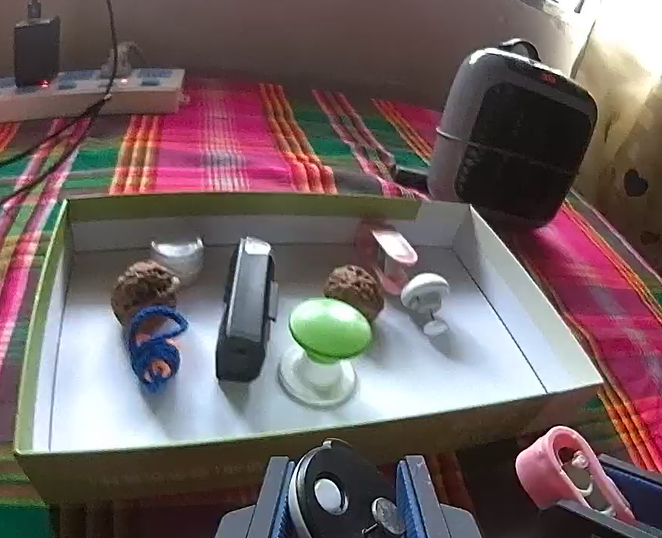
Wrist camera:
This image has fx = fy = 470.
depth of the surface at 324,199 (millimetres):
264
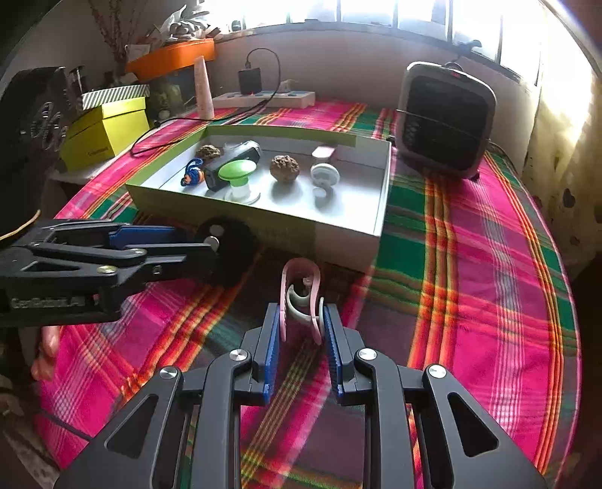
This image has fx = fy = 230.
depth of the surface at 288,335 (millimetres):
127
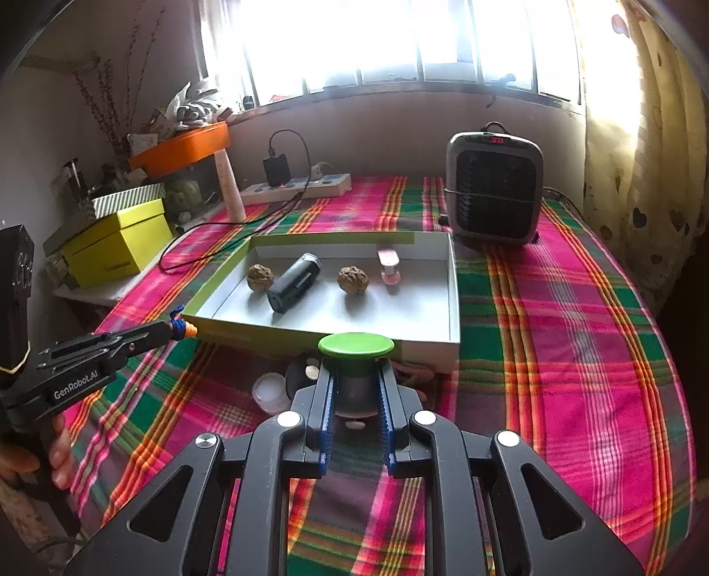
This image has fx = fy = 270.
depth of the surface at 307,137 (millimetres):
585
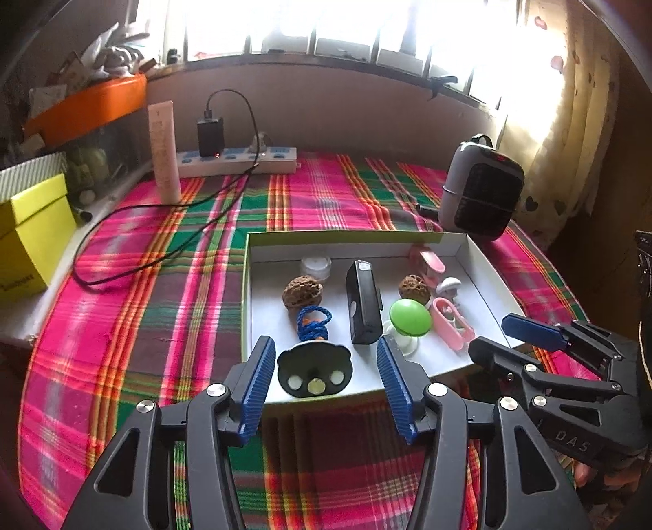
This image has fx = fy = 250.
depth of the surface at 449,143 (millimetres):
545
